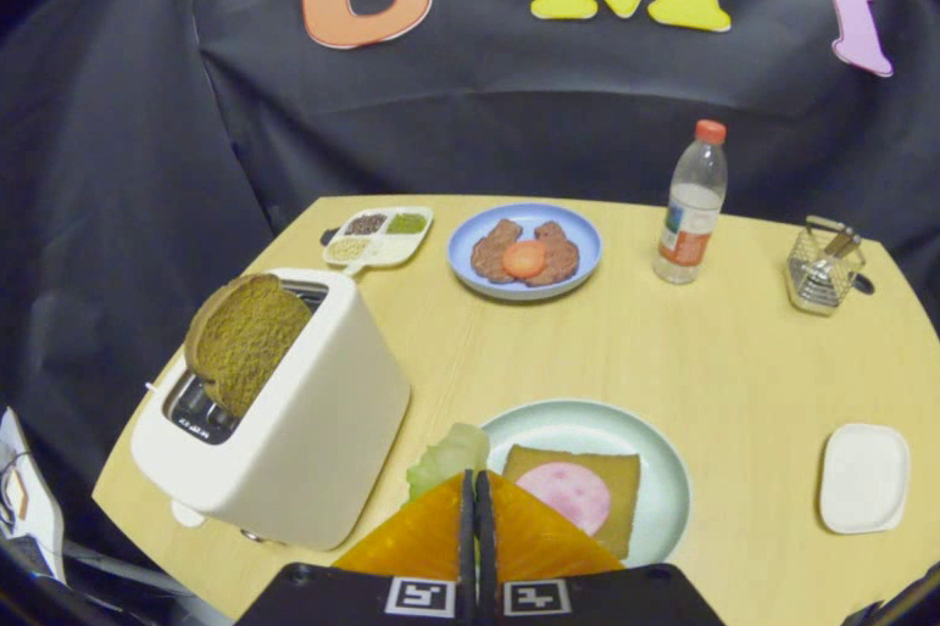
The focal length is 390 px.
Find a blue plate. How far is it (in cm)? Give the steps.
Position in the image: (530, 213)
Edges: (448, 251), (601, 251)
Size in the image = 601 - 448 = 153 px
Physical size: about 20.9 cm
Distance = focal length * physical size / size in the image = 390 * 20.9 / 153 = 53.3 cm
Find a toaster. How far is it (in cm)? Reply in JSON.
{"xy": [271, 471], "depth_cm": 17.4}
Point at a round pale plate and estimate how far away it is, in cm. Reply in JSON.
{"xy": [563, 426], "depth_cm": 32.7}
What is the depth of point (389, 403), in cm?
31.9
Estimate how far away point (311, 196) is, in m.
0.851
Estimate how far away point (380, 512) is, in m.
0.283
